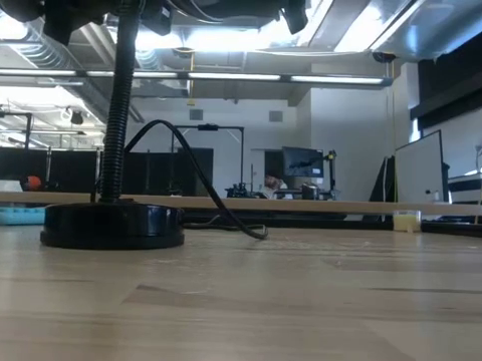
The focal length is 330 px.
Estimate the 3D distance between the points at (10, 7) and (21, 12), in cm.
1.4
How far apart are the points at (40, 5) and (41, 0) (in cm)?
0.7
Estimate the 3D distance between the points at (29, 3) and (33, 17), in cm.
2.9
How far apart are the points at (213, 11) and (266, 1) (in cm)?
5.3
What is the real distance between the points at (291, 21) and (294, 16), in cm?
0.6
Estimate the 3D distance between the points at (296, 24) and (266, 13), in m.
0.039
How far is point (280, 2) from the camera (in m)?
0.338
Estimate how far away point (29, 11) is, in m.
0.438
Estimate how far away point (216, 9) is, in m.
0.330
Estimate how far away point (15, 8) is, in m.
0.425
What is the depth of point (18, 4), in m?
0.418
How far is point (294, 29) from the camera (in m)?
0.348
